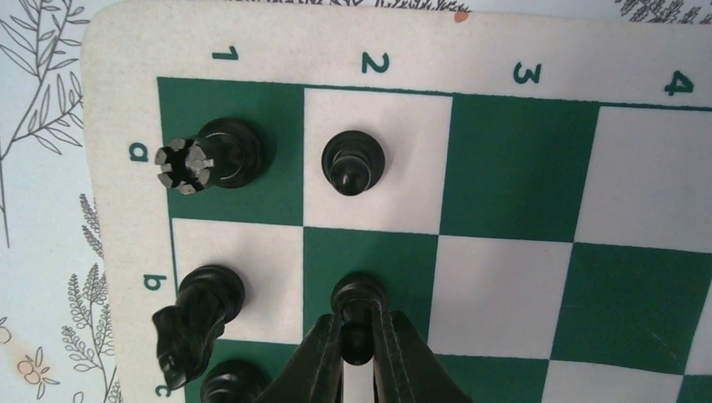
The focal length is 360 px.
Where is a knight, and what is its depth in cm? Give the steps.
Pixel: (197, 315)
Endpoints: (162, 371), (224, 266)
Span in the image = √((224 − 162)² + (371 − 266)²) = 122 px
Real span ≈ 3.1 cm
Distance = focal length × real span / span in the image = 360 × 3.1 / 122 = 9.1 cm
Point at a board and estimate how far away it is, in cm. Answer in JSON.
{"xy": [504, 43], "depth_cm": 8.7}
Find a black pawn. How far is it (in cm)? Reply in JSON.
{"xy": [359, 294], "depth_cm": 9.9}
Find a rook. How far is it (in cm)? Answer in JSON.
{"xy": [220, 153], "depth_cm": 7.6}
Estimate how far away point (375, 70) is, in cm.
8.9
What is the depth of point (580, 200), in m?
0.10
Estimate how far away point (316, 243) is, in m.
0.10
